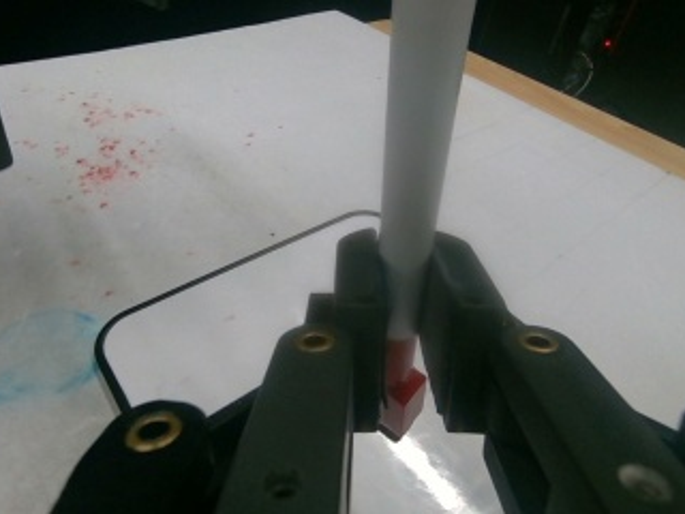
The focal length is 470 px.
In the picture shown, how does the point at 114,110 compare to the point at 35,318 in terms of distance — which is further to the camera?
the point at 114,110

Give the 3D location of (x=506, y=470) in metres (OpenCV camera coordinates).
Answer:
(0.024, 0.032, 0.068)

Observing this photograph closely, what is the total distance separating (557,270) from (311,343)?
21.5cm

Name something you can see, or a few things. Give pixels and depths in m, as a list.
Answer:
- white marker (422, 138): 0.074 m

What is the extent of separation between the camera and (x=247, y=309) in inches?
8.42

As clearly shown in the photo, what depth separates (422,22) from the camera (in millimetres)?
62

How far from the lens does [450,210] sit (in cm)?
28.2

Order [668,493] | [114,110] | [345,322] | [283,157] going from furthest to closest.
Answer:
[114,110]
[283,157]
[345,322]
[668,493]

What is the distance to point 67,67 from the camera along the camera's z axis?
1.270 ft

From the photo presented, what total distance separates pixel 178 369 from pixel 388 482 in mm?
93

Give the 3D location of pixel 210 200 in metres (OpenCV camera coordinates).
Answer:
(-0.076, -0.033, 0.275)

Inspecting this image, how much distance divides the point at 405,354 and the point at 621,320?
17.6cm

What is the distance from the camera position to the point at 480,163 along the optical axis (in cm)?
32.4

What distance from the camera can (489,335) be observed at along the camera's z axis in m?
0.074

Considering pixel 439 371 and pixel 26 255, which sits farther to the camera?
pixel 26 255

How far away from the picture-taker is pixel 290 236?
25.7 centimetres

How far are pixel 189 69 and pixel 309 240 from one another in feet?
0.787

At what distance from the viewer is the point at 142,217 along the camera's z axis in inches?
10.26
